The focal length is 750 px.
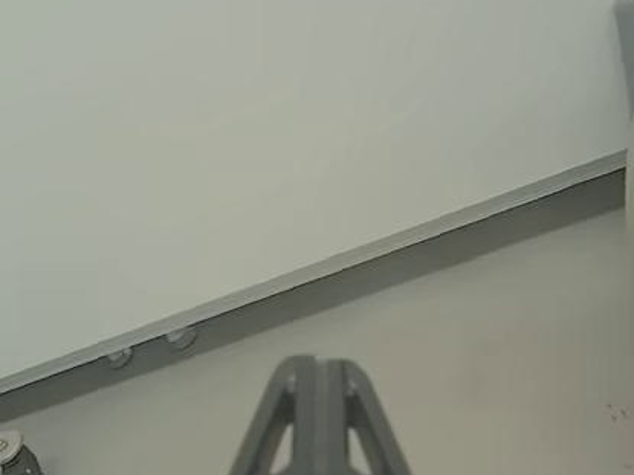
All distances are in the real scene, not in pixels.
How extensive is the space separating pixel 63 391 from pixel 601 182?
708mm

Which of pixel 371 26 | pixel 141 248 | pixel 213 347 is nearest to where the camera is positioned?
pixel 371 26

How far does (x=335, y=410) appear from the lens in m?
0.092

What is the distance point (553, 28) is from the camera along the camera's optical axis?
0.702 m

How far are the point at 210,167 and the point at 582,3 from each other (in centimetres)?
37.2

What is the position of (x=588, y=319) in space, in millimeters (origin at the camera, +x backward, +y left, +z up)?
(-712, -257, -79)

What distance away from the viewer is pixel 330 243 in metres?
0.814

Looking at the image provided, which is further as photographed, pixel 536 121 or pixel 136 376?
pixel 136 376

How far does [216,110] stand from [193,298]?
22.6 cm

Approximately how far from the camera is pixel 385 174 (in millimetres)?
774

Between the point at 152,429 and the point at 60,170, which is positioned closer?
the point at 60,170

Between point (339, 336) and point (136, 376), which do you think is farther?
point (136, 376)

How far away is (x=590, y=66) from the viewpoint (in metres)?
0.723

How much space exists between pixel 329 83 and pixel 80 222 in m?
0.295

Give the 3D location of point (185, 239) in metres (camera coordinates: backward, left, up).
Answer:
(-0.801, 0.140, -0.002)

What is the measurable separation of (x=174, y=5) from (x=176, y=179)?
0.170 meters

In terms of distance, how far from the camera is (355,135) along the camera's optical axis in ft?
2.451

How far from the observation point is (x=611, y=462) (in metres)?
0.586

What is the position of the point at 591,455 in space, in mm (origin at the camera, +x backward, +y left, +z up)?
(-596, -222, -176)

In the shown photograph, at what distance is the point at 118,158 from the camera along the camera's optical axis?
0.745m

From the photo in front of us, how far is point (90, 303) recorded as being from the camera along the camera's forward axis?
2.756 feet

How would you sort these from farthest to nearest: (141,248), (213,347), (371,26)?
(213,347), (141,248), (371,26)

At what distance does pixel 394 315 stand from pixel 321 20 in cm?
31.8
